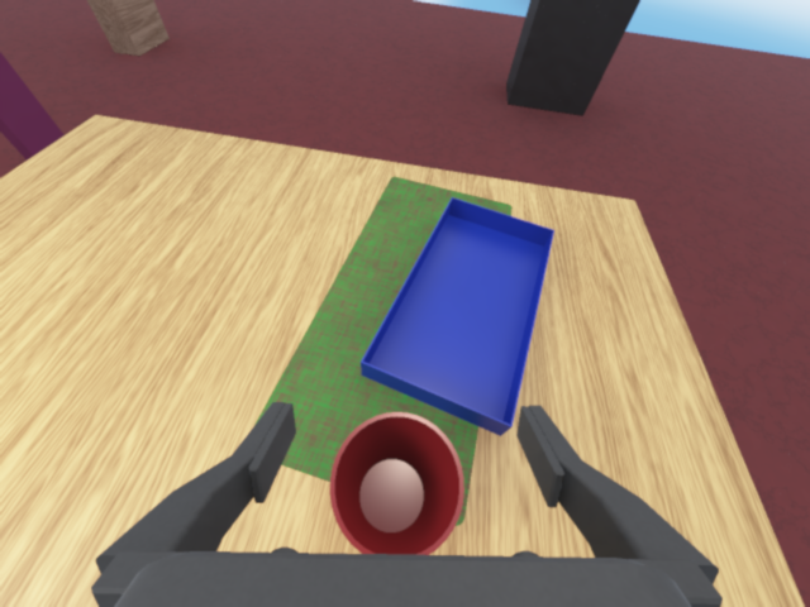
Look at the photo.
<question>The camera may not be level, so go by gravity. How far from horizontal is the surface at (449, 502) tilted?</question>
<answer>about 81 deg</answer>
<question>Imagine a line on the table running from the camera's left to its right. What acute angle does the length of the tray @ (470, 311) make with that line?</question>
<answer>about 67 deg</answer>
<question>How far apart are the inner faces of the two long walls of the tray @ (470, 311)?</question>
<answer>about 146 mm</answer>
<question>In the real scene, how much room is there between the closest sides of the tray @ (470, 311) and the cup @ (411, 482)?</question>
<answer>about 51 mm</answer>
